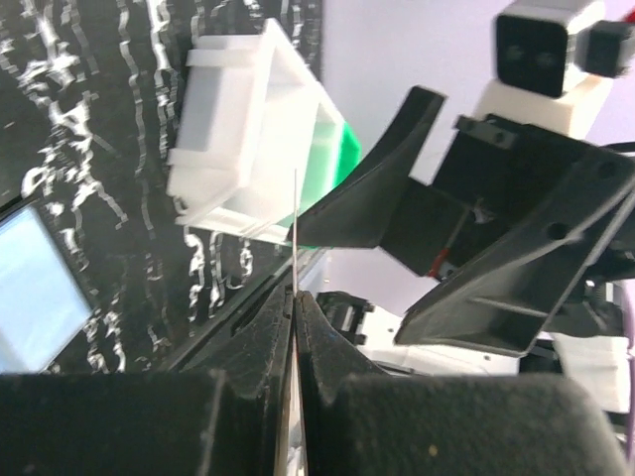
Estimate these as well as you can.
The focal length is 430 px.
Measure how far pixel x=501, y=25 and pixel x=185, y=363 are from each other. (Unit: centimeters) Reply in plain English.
41.0 centimetres or so.

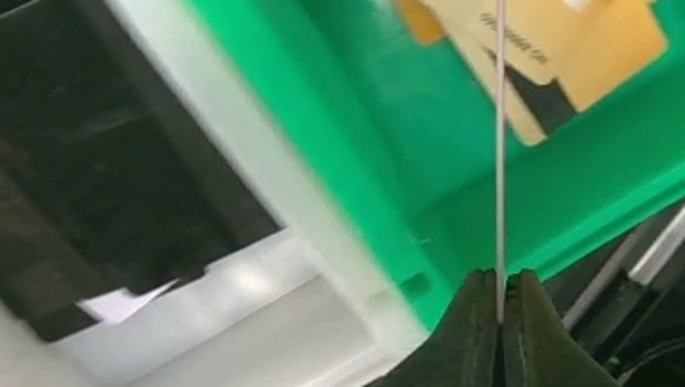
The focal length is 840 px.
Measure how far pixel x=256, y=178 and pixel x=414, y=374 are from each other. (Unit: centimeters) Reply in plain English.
8.7 centimetres or so.

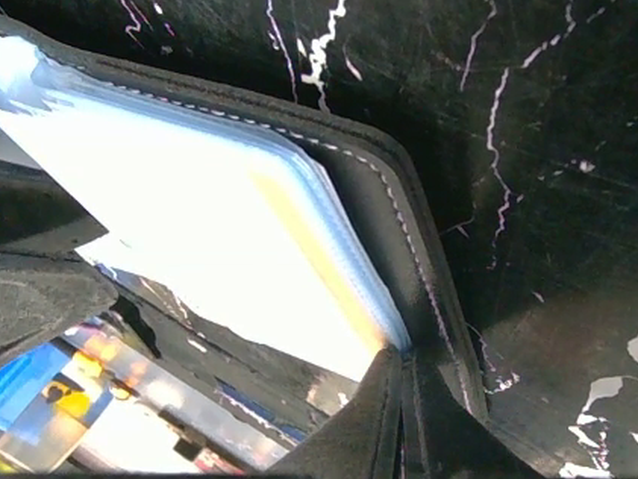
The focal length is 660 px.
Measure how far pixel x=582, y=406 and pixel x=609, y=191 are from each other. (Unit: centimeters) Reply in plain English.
6.5 centimetres or so.

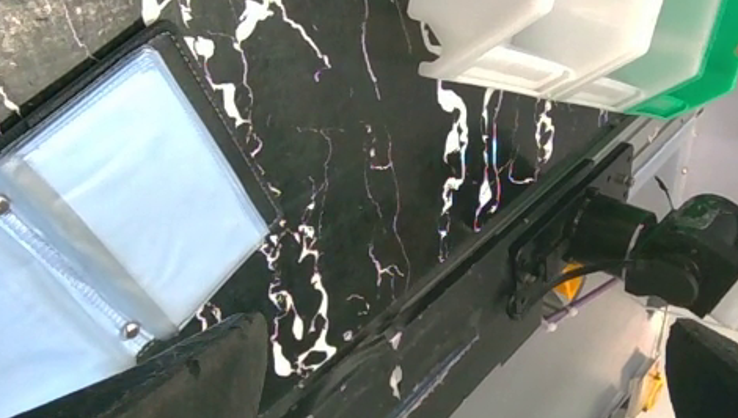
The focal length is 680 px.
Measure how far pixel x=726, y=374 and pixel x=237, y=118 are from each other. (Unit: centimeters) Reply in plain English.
22.1 centimetres or so.

